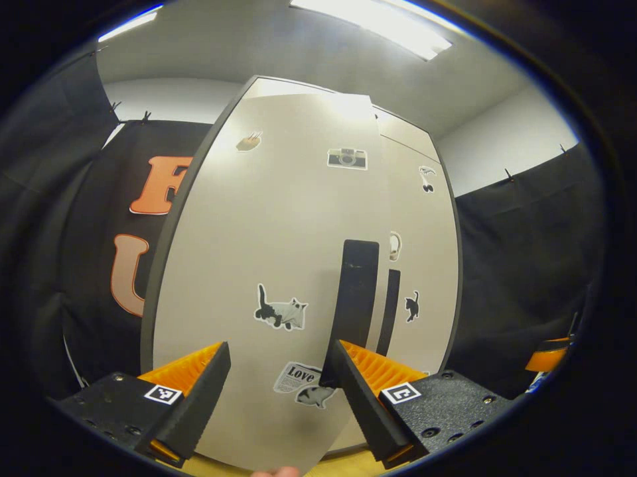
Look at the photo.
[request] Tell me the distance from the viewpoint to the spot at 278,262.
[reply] 23.1 cm
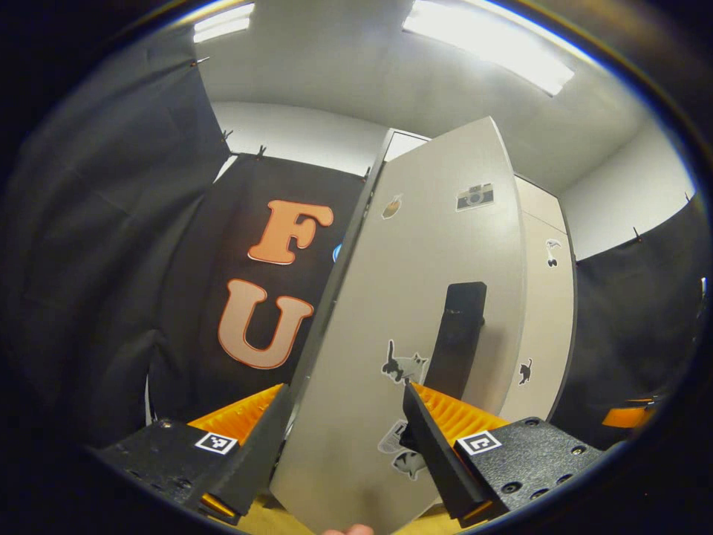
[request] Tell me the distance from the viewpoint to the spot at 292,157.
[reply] 109.5 cm
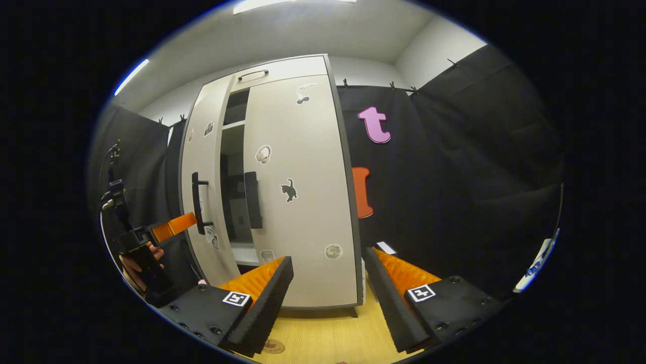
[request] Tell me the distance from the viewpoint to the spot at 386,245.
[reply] 58.1 cm
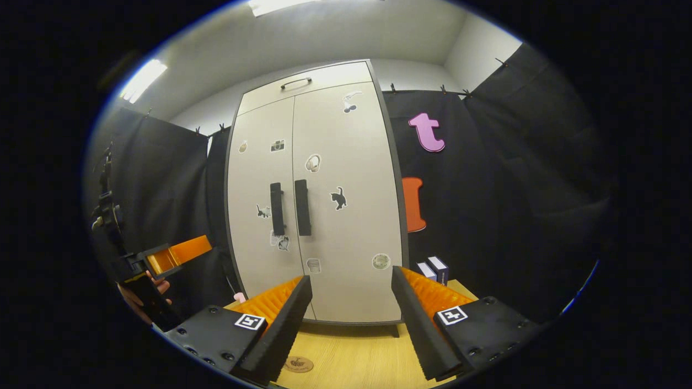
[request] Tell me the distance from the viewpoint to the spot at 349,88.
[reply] 43.8 cm
